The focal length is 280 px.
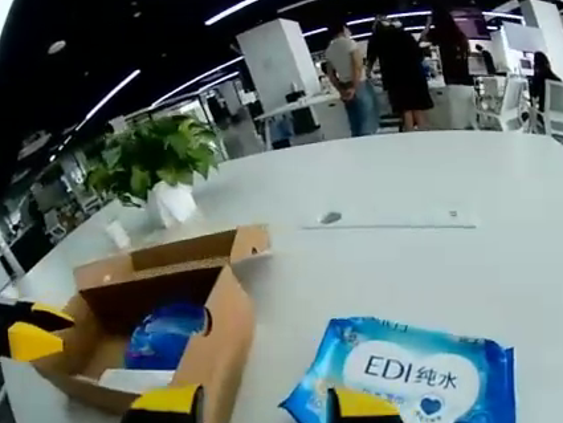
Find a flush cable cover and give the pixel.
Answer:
[398, 224]

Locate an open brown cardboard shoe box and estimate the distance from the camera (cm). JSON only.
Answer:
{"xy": [175, 314], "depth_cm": 27.6}

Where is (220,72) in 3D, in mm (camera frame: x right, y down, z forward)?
(-1317, -3249, 5762)

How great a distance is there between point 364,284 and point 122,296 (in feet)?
1.076

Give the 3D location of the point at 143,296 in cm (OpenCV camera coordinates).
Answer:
(-18.3, 10.8, 32.6)

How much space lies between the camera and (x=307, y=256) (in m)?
0.405

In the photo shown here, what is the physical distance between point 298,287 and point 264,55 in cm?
580.1

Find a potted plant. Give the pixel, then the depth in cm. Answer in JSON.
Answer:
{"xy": [153, 162], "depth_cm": 61.9}

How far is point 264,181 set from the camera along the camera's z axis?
0.805 m

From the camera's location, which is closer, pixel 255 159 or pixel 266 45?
pixel 255 159

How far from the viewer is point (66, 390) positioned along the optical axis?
230 millimetres

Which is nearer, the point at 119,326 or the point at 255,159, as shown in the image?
the point at 119,326

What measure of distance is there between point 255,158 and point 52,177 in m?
5.688

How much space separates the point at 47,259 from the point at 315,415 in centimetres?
154.7

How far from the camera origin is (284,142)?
14.235ft

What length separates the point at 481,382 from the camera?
138 mm

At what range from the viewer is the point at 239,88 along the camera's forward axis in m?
5.832

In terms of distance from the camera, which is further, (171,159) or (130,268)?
(171,159)

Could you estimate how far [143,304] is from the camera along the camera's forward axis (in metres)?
0.333

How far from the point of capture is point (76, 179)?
15.614 feet
